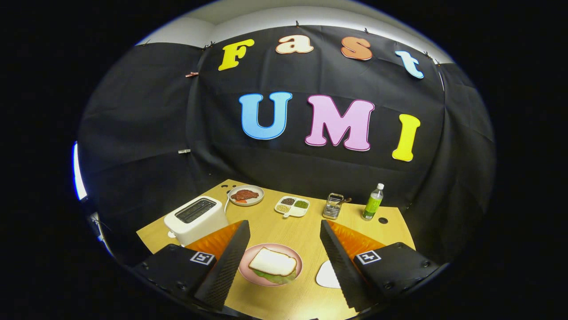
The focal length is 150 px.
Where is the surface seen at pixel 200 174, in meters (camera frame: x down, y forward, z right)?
(0.078, 1.042, -0.721)

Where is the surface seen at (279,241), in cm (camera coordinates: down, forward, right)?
(32.6, 48.1, -3.3)

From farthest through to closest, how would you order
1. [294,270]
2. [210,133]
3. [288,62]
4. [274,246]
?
1. [210,133]
2. [288,62]
3. [274,246]
4. [294,270]

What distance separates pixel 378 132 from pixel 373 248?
0.740m

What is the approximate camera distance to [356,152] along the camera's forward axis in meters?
0.706

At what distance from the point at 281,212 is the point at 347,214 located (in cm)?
32.6

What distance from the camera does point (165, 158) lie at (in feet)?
2.578

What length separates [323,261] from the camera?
37.7 centimetres

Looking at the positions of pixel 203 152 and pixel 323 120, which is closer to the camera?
pixel 323 120

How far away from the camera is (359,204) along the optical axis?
71.5 centimetres

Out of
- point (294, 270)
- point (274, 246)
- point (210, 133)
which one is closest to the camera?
point (294, 270)

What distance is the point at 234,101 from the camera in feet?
2.643

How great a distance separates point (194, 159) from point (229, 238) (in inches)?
45.07

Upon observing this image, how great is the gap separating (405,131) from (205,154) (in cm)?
134.9

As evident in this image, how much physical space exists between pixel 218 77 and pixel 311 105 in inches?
29.05

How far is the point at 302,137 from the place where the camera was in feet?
2.510

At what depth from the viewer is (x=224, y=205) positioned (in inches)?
26.90

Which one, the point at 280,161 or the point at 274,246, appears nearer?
the point at 274,246

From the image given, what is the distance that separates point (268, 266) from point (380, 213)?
2.020 ft

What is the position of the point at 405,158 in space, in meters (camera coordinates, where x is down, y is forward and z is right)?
(-0.047, 0.626, 0.662)

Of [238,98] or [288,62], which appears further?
[238,98]

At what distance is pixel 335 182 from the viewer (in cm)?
79.2

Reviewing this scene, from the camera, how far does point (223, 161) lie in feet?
3.262
